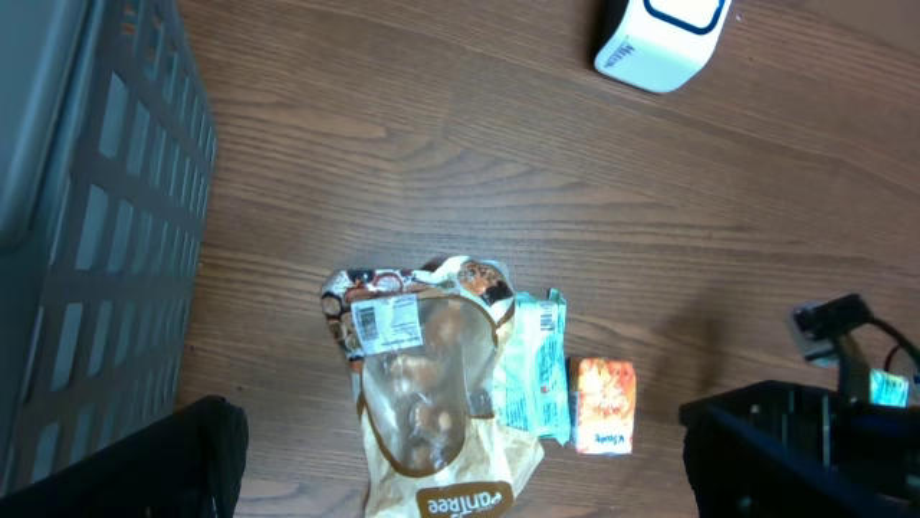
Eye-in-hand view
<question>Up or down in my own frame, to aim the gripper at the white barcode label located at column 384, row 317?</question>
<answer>down</answer>
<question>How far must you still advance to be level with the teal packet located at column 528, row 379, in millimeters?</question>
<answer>223</answer>
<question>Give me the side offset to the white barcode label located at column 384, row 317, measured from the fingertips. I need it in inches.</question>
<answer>left: 2.2</answer>
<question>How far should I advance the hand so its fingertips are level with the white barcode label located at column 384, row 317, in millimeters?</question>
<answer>217</answer>
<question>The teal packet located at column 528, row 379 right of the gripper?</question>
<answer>yes</answer>
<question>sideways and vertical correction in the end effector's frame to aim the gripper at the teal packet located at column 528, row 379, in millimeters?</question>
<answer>right: 52; down: 177</answer>
